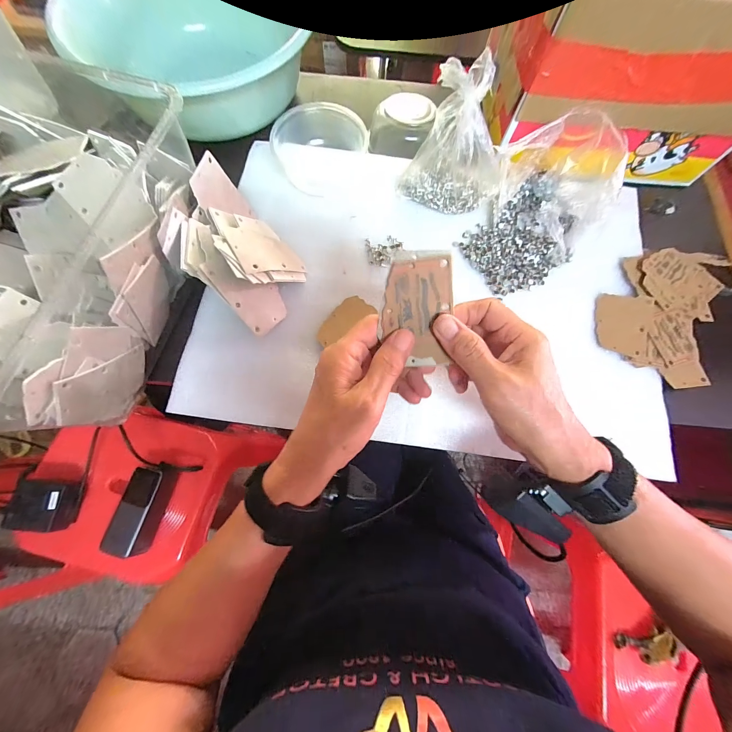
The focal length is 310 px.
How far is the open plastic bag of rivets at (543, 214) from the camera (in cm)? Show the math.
Endpoints: (607, 117), (479, 275)
Actual size ≈ 22.6 cm
Apparent size = √((607 - 479)² + (275 - 117)²) = 203 px
Depth = focal length · actual size / apparent size = 310 · 22.6 / 203 = 34.5 cm
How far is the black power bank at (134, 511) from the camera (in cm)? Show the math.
Endpoints: (161, 463), (119, 558)
Actual size ≈ 17.3 cm
Apparent size = √((161 - 119)² + (558 - 463)²) = 104 px
Depth = focal length · actual size / apparent size = 310 · 17.3 / 104 = 51.6 cm
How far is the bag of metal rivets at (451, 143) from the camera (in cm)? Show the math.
Endpoints: (490, 49), (433, 209)
Actual size ≈ 19.2 cm
Apparent size = √((490 - 433)² + (209 - 49)²) = 170 px
Depth = focal length · actual size / apparent size = 310 · 19.2 / 170 = 35.0 cm
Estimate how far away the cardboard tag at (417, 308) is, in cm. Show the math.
Endpoints: (420, 251), (412, 367)
Actual size ≈ 8.6 cm
Apparent size = √((420 - 412)² + (367 - 251)²) = 116 px
Depth = focal length · actual size / apparent size = 310 · 8.6 / 116 = 23.0 cm
